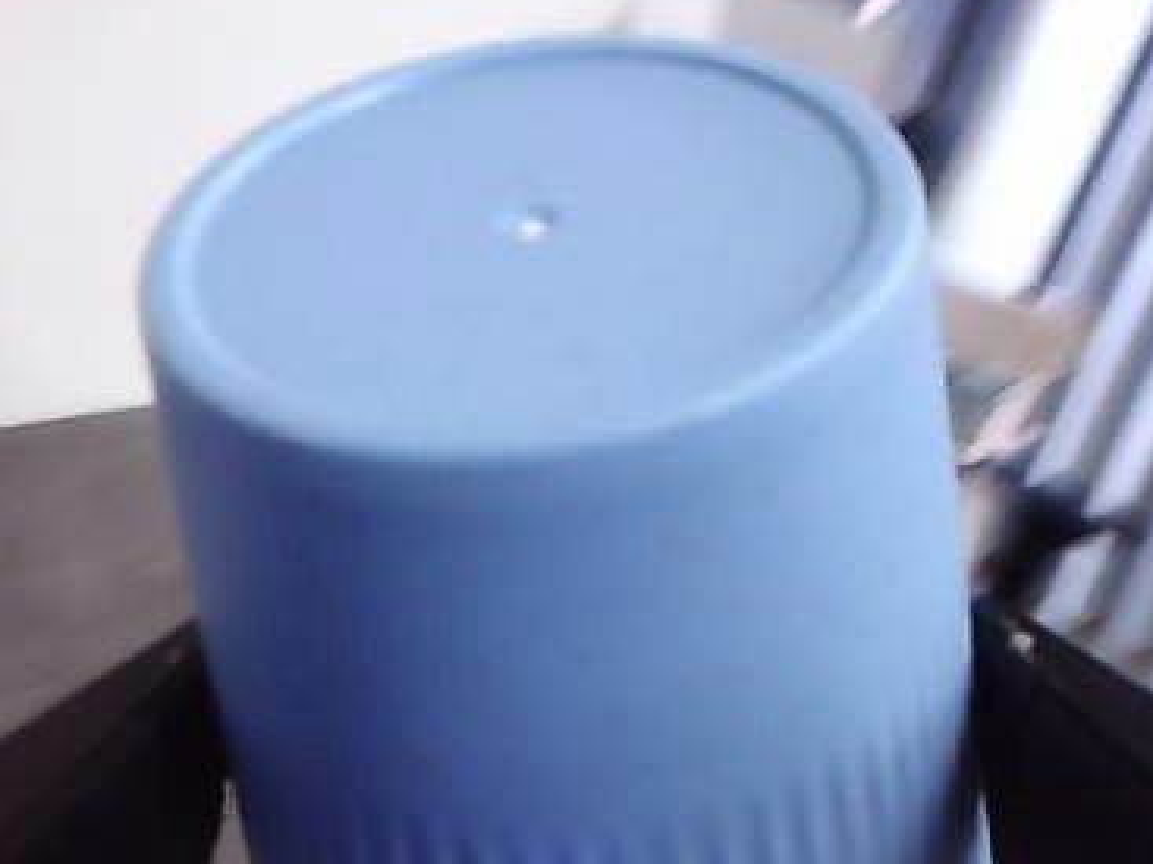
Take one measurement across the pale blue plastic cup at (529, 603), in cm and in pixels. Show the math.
True span ≈ 5.6 cm
Endpoints: (201, 642), (963, 553)
Span in the image = √((963 - 201)² + (642 - 553)²) = 767 px
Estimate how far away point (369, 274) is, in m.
0.095
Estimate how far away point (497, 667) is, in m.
0.087
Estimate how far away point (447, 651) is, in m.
0.087
